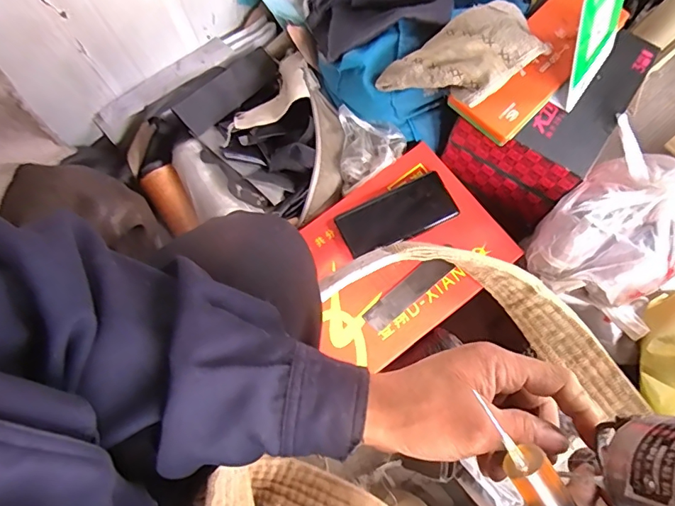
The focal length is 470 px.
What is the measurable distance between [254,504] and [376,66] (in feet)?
1.957

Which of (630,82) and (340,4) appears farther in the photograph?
(340,4)

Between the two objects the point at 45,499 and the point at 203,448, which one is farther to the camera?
the point at 203,448

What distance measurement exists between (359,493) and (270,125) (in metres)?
0.497

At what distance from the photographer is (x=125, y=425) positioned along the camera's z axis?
27.5 cm

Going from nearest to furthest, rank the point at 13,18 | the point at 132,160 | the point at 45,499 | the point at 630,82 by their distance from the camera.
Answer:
1. the point at 45,499
2. the point at 13,18
3. the point at 630,82
4. the point at 132,160

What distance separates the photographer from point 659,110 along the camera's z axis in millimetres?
794

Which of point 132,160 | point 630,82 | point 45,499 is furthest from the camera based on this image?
point 132,160

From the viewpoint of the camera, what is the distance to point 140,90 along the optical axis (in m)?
0.697

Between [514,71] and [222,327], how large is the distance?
436mm

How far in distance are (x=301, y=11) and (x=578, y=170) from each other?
42.4 cm

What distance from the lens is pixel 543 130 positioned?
567mm

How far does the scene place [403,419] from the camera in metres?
0.276

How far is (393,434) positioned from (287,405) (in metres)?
0.066

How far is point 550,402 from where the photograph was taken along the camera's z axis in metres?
0.313

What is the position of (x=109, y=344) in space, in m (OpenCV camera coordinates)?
(-0.132, 0.053, 0.273)

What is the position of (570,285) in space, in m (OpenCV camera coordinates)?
(0.296, 0.042, 0.598)

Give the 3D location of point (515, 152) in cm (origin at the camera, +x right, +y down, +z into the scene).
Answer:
(22.0, -12.5, 58.2)

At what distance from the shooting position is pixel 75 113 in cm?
64.6

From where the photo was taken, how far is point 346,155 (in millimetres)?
677

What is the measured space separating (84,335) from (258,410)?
10.7 cm

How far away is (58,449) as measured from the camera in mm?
216

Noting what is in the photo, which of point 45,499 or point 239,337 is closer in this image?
point 45,499
